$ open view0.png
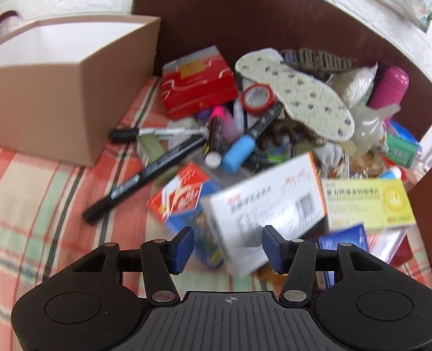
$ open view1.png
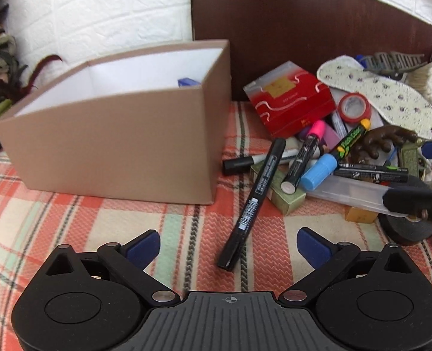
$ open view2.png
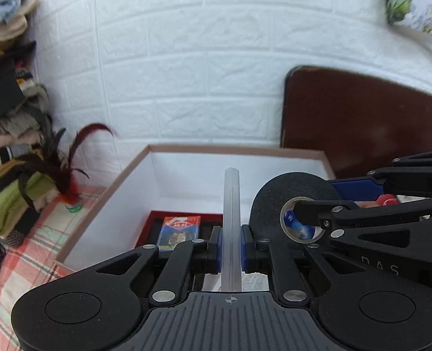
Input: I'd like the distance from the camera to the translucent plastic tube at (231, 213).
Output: In camera coordinates, the translucent plastic tube at (231, 213) has a depth of 148 millimeters.
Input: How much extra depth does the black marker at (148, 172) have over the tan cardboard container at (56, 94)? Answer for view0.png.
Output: The black marker at (148, 172) sits deeper in the scene than the tan cardboard container at (56, 94), by 59 millimeters.
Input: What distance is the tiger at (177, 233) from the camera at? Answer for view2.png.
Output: The tiger at (177, 233) appears at a camera distance of 323 millimeters.
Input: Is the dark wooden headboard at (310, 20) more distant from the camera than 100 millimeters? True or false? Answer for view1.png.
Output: true
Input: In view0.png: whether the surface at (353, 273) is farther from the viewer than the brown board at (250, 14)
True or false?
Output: false
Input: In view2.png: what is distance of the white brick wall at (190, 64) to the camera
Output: The z-distance from the camera to the white brick wall at (190, 64) is 320 millimeters.
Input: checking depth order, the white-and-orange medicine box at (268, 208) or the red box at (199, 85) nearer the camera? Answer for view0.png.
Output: From the camera's viewpoint, the closer of the white-and-orange medicine box at (268, 208) and the red box at (199, 85) is the white-and-orange medicine box.
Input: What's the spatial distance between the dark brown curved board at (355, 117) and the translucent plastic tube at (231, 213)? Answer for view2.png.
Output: distance from the dark brown curved board at (355, 117) to the translucent plastic tube at (231, 213) is roughly 286 millimeters
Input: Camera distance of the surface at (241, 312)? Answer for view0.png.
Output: The surface at (241, 312) lies at roughly 53 millimeters from the camera.
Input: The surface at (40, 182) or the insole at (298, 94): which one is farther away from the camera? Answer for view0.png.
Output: Of the pair the surface at (40, 182) and the insole at (298, 94), the one farther out is the insole at (298, 94).
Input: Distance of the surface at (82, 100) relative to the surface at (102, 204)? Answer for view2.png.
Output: A string stretched from the surface at (102, 204) to the surface at (82, 100) would measure 251 millimeters.
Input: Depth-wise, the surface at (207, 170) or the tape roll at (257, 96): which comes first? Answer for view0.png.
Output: Comparing the surface at (207, 170) with the tape roll at (257, 96), the nearer to the camera is the surface at (207, 170).
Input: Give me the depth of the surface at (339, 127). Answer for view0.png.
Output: Along the camera's viewing axis, the surface at (339, 127) is 248 millimeters out.
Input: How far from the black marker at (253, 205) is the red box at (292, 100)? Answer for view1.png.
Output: The distance of the red box at (292, 100) from the black marker at (253, 205) is about 160 millimeters.
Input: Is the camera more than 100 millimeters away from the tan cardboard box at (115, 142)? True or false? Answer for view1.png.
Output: true
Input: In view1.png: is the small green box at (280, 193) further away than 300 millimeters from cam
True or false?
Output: false
